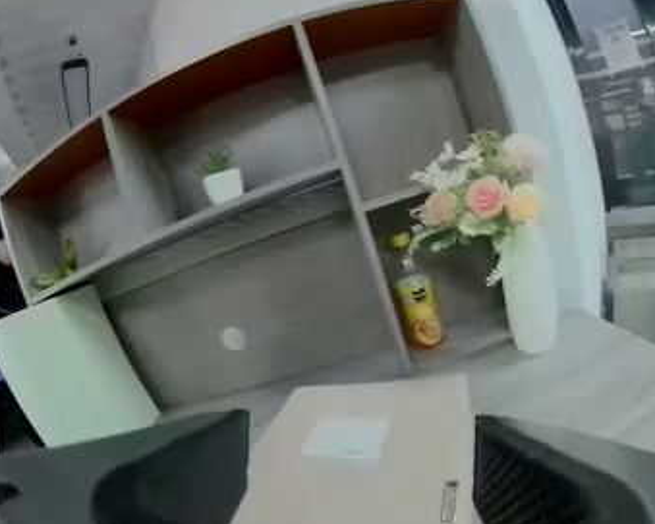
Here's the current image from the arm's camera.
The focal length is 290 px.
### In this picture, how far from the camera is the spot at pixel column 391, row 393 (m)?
0.320

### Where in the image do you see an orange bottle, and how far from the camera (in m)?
column 416, row 304, 0.457 m

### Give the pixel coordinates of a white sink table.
Not in the image

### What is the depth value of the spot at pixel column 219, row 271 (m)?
0.536

